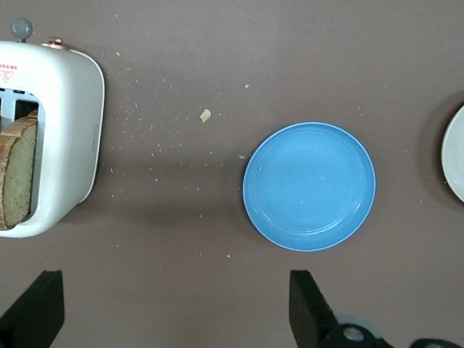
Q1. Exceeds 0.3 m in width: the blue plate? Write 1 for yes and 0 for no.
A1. 0

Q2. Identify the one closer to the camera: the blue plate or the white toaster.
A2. The white toaster

